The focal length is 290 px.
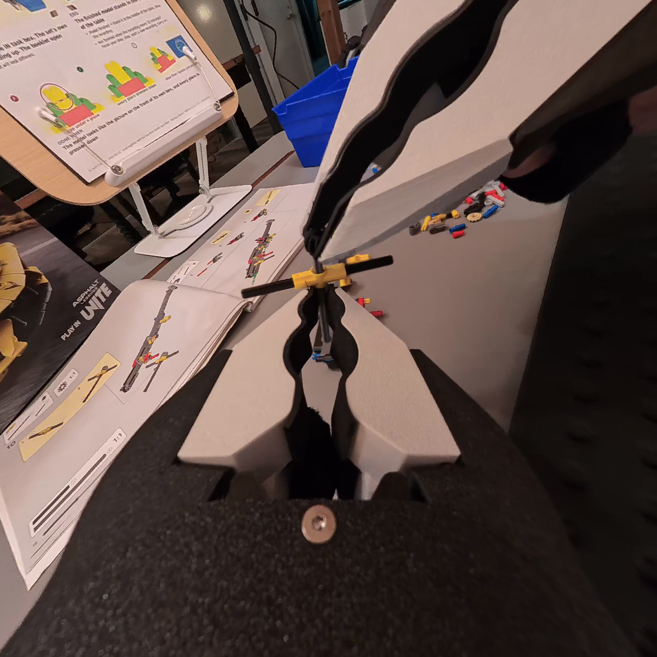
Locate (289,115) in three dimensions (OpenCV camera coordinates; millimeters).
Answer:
(-64, -348, 462)

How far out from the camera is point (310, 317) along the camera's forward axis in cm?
12.2

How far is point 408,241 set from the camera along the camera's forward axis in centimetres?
29.9

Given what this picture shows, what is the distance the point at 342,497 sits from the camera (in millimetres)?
169

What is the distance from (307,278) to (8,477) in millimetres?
361

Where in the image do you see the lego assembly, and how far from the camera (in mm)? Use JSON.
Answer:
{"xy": [317, 278], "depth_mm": 128}

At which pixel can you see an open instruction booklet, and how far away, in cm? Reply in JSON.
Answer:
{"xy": [142, 339], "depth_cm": 32.3}

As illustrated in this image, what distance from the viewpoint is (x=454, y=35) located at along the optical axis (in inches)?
3.46

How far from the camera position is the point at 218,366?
0.292 feet

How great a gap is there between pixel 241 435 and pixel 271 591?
0.105 feet

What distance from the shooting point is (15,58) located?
0.317m

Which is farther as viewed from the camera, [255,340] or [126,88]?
[126,88]

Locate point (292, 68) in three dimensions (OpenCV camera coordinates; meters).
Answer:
(-0.579, -4.053, 4.384)

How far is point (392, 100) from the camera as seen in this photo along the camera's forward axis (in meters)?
0.094

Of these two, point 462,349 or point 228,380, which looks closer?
point 228,380

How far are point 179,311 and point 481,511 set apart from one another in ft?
1.120

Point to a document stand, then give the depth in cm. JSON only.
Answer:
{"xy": [190, 221], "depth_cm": 52.9}

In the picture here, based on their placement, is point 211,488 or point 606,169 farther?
point 606,169

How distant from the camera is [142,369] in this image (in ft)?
0.977

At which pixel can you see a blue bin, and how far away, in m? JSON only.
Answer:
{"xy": [311, 122], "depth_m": 0.453}

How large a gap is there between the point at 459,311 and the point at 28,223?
1.601ft
